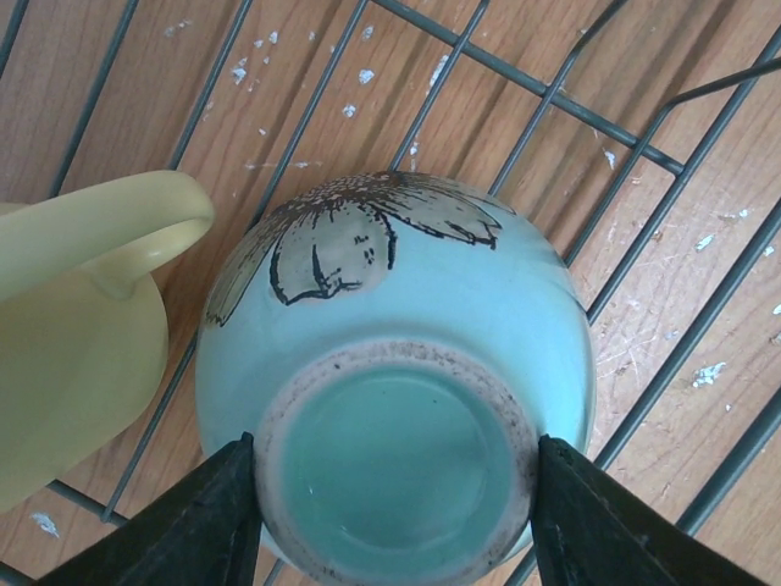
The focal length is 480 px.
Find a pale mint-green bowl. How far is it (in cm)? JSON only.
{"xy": [394, 341], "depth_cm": 8.6}
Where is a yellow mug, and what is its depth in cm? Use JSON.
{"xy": [82, 311], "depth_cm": 12.0}
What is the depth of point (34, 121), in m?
0.169
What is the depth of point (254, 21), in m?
0.159
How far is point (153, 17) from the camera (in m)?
0.161
